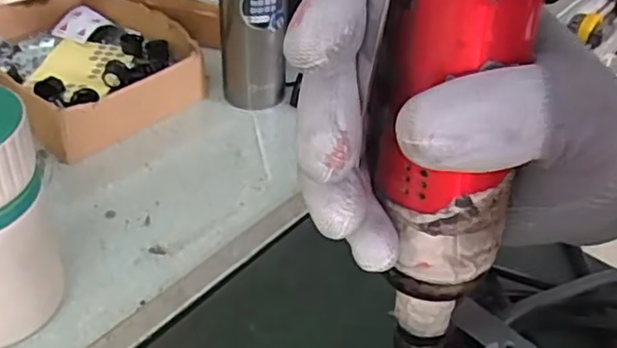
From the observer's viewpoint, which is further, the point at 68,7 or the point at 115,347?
the point at 68,7

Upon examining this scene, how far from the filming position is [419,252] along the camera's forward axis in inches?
7.55

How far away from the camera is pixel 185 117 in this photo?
2.098 feet

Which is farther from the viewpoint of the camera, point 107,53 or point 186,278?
point 107,53

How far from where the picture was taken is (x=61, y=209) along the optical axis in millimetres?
515

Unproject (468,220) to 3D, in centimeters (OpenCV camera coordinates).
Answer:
(4.5, 1.3, 18.2)

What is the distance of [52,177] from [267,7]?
0.802ft

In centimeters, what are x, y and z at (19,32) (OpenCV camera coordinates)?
(-32.6, -15.9, 69.9)

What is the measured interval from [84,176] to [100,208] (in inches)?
1.85

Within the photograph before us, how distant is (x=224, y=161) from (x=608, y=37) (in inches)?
24.80

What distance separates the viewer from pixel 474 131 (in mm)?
149

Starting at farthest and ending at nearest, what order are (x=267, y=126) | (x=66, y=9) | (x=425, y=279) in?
1. (x=66, y=9)
2. (x=267, y=126)
3. (x=425, y=279)

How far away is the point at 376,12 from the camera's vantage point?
0.16 meters

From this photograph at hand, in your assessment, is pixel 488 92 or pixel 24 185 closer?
pixel 488 92

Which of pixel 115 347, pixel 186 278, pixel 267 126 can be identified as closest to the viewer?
pixel 115 347

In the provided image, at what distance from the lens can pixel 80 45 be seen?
0.69 meters

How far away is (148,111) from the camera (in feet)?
2.02

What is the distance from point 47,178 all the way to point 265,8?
24.5 centimetres

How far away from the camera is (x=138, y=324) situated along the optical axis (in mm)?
430

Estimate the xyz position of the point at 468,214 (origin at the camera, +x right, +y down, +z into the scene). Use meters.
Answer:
(0.045, 0.011, 0.181)

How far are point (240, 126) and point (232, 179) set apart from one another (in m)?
0.09

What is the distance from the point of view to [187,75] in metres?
0.63

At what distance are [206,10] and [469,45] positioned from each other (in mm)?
604
